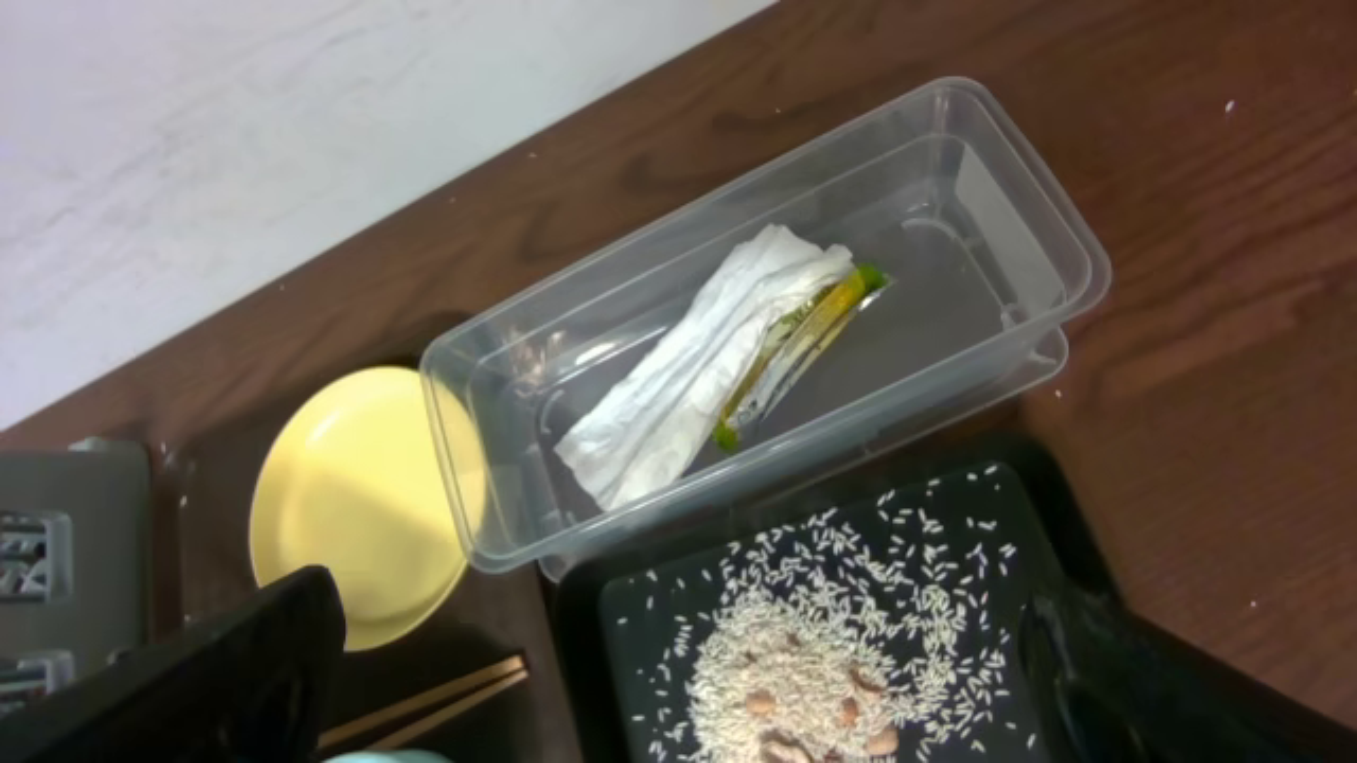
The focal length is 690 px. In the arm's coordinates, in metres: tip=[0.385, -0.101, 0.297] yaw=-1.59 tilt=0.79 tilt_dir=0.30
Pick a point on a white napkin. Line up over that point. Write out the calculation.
White napkin: pixel (628, 446)
Where the gripper would land: (844, 611)
Offset right in the image ≈ -0.118 m
Offset up in the image ≈ 0.093 m
Image right, in the arm's axes = (cos(yaw), sin(yaw)) = (cos(-1.59), sin(-1.59)) = (-0.019, -1.000)
Image up, in the arm's axes = (-sin(yaw), cos(yaw)) = (1.000, -0.019)
Move = offset right * image right + offset up * image up = -0.118 * (-0.019, -1.000) + 0.093 * (1.000, -0.019) = (0.095, 0.116) m
Goal = tip + move = (0.385, -0.101) + (0.095, 0.116) = (0.480, 0.015) m
Length of the move = sqrt(0.095^2 + 0.116^2) = 0.150 m
Lined up before the move (within 0.02 m)? 0.150 >= 0.02, so no
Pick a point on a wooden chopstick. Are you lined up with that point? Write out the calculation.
Wooden chopstick: pixel (505, 666)
Where the gripper would land: (844, 611)
Offset right in the image ≈ -0.201 m
Offset up in the image ≈ -0.034 m
Image right, in the arm's axes = (cos(yaw), sin(yaw)) = (cos(-1.59), sin(-1.59)) = (-0.019, -1.000)
Image up, in the arm's axes = (-sin(yaw), cos(yaw)) = (1.000, -0.019)
Move = offset right * image right + offset up * image up = -0.201 * (-0.019, -1.000) + (-0.034) * (1.000, -0.019) = (-0.030, 0.202) m
Goal = tip + move = (0.385, -0.101) + (-0.030, 0.202) = (0.355, 0.101) m
Length of the move = sqrt((-0.030)^2 + 0.202^2) = 0.204 m
Lined up (within 0.02 m)? 0.204 >= 0.02, so no
